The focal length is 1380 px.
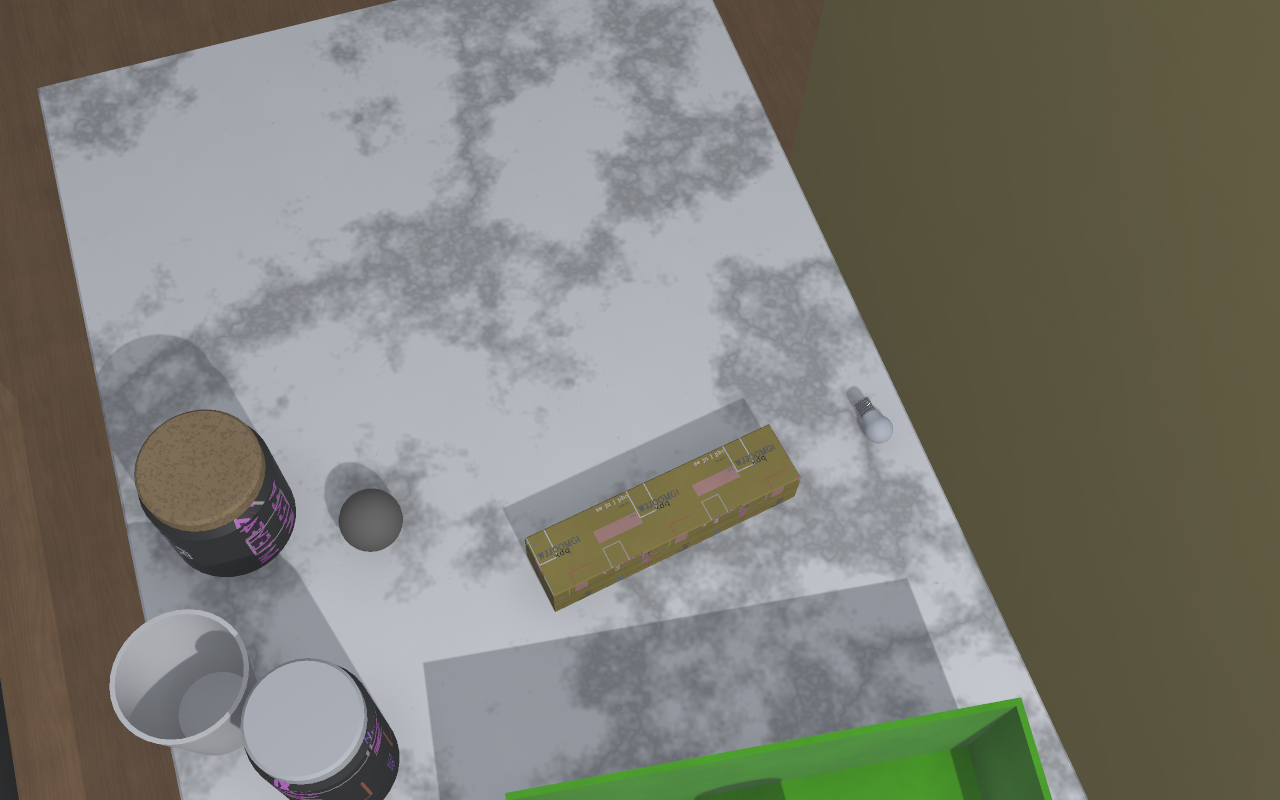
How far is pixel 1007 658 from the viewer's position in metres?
0.93

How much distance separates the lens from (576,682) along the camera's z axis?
91.1 cm

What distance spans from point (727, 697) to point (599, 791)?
0.15m

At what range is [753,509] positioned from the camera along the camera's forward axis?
0.95m

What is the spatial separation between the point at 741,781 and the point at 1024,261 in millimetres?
505

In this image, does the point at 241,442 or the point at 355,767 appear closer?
the point at 355,767

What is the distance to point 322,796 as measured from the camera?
2.566 feet

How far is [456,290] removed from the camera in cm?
103.5

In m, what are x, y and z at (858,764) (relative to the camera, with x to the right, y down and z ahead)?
(0.140, 0.233, 0.881)

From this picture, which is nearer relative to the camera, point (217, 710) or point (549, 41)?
point (217, 710)

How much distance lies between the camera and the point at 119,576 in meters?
1.58

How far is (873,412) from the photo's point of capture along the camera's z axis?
98.3 cm

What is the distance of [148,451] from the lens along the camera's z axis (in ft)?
2.84

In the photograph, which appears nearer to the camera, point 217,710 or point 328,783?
point 328,783

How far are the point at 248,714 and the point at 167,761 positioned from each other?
0.82m

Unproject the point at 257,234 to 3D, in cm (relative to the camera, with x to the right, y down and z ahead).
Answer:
(-29.2, -12.6, 105.2)

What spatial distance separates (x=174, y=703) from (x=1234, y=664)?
2.407 ft
